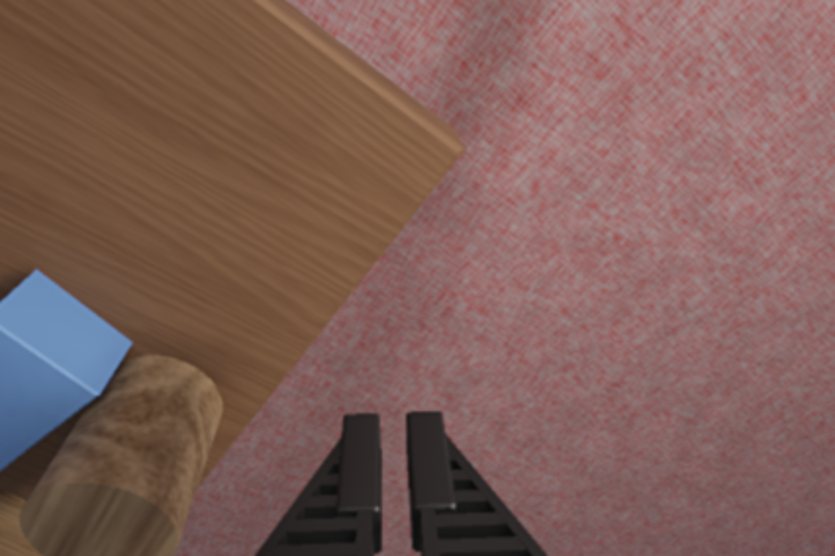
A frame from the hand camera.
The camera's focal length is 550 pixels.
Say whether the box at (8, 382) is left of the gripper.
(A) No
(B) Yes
B
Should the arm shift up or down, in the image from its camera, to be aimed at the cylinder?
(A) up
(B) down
B
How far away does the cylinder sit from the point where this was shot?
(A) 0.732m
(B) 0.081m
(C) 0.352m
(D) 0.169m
D
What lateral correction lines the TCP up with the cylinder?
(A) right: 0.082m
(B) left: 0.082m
B
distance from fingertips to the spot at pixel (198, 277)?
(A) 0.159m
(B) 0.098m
B
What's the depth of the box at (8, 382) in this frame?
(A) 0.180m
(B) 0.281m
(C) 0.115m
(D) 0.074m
A
